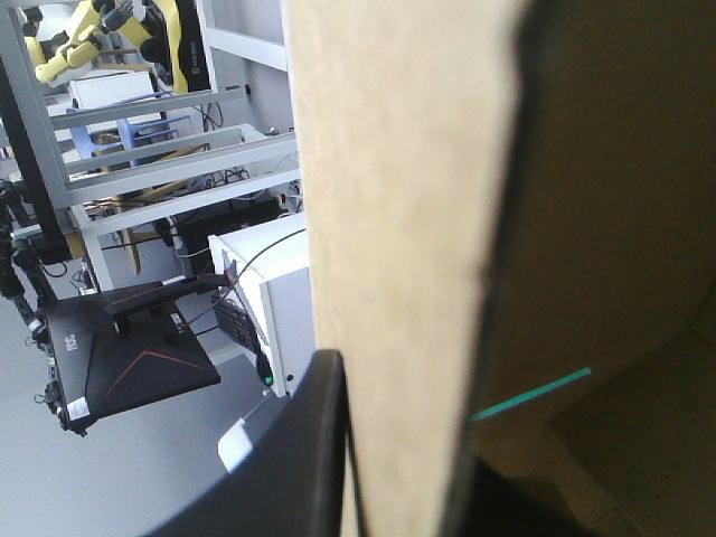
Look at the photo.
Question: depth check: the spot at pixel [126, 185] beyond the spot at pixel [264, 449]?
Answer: yes

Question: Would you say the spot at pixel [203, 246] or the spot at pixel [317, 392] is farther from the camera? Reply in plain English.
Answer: Between the spot at pixel [203, 246] and the spot at pixel [317, 392], the more distant from the lens is the spot at pixel [203, 246].

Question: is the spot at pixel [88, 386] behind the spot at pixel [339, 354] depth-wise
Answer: yes

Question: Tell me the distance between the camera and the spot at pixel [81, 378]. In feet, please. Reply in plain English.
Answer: Seen from the camera, the spot at pixel [81, 378] lies at a depth of 4.7 ft.

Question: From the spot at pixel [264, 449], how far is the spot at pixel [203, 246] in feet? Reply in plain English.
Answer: The segment joining the spot at pixel [264, 449] and the spot at pixel [203, 246] has a length of 6.8 ft.

